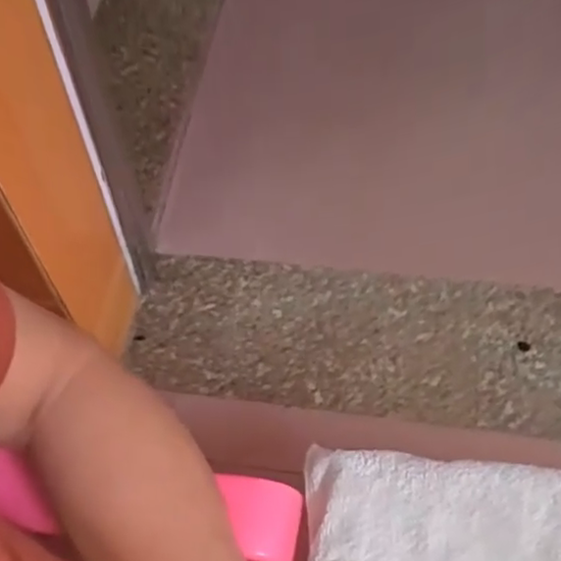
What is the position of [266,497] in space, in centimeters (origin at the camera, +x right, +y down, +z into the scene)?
(-0.8, 12.8, 38.1)

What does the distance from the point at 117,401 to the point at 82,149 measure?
16.57 inches

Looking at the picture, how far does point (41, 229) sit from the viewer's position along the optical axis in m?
0.704

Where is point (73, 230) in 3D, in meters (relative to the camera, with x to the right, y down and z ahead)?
(-0.233, -0.055, 0.745)

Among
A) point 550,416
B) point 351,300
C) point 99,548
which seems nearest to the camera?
point 99,548

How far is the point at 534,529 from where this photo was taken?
370 mm

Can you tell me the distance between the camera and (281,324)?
103.3 cm

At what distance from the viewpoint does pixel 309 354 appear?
1.007 metres

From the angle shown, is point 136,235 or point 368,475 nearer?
point 368,475

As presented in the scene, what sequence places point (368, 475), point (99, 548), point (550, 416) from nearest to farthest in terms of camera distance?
point (99, 548)
point (368, 475)
point (550, 416)

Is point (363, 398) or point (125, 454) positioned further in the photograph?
point (363, 398)

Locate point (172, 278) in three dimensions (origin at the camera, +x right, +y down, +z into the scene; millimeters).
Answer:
(-176, -2, 1083)

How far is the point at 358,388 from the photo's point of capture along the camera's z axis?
0.970 meters

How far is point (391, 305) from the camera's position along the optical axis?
3.440ft

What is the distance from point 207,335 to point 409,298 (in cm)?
31.9

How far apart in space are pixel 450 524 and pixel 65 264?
550 millimetres

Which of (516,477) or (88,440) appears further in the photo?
(516,477)

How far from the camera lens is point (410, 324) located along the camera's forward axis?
1.030 metres

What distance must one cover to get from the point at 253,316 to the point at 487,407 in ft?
1.195

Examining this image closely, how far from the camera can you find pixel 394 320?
3.401ft

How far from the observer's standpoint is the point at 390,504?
0.377 meters

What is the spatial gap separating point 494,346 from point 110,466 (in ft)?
2.611

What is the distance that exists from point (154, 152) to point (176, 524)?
38.47 inches
